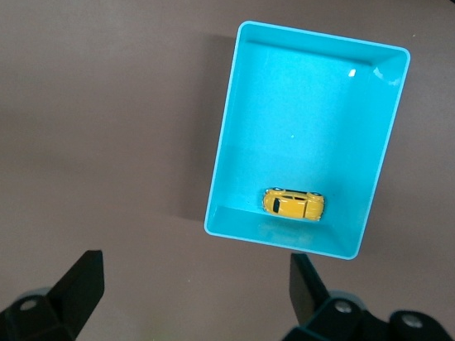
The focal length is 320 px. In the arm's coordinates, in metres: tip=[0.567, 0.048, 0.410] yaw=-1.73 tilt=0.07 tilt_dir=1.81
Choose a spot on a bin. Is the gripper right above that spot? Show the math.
Bin: pixel (222, 142)
Going straight down, the gripper lands at: (224, 150)
Offset right in the picture ≈ -0.002 m
Offset up in the picture ≈ 0.019 m
Picture right, in the arm's axes = (cos(yaw), sin(yaw)) = (cos(-1.73), sin(-1.73)) = (-0.159, -0.987)
Picture up, in the arm's axes = (-sin(yaw), cos(yaw)) = (0.987, -0.159)
Move = offset right × picture right + offset up × picture up = -0.002 × (-0.159, -0.987) + 0.019 × (0.987, -0.159) = (0.019, -0.001) m
New position = tip + move = (0.567, 0.048) + (0.019, -0.001) = (0.586, 0.047) m
Distance to move = √(0.019² + (-0.001)²) = 0.019 m
Lined up (within 0.02 m)? 0.019 < 0.02, so yes
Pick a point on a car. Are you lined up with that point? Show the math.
Car: pixel (294, 204)
Going straight down, the gripper lands at: (224, 150)
Offset right in the picture ≈ 0.116 m
Offset up in the picture ≈ -0.099 m
Picture right, in the arm's axes = (cos(yaw), sin(yaw)) = (cos(-1.73), sin(-1.73)) = (-0.159, -0.987)
Picture up, in the arm's axes = (-sin(yaw), cos(yaw)) = (0.987, -0.159)
Move = offset right × picture right + offset up × picture up = 0.116 × (-0.159, -0.987) + (-0.099) × (0.987, -0.159) = (-0.116, -0.099) m
New position = tip + move = (0.567, 0.048) + (-0.116, -0.099) = (0.451, -0.051) m
Distance to move = √((-0.116)² + (-0.099)²) = 0.153 m
Lined up (within 0.02 m)? 0.153 ≥ 0.02, so no
